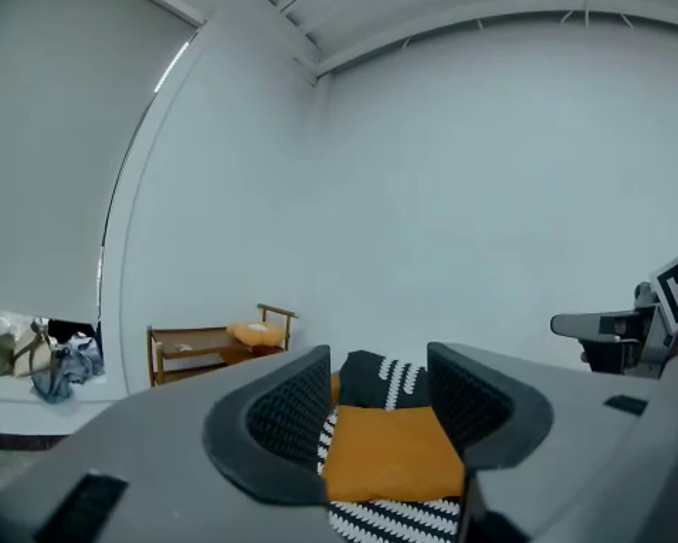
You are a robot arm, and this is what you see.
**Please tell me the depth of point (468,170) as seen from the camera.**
The distance between the lens and point (468,170) is 768 mm.

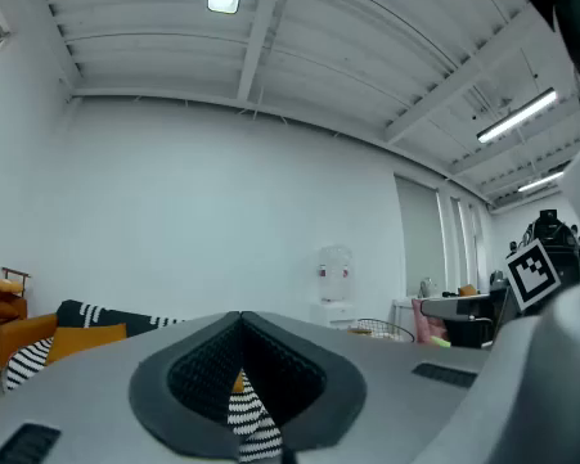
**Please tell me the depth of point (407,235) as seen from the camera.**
The distance between the lens and point (407,235) is 2452 mm.

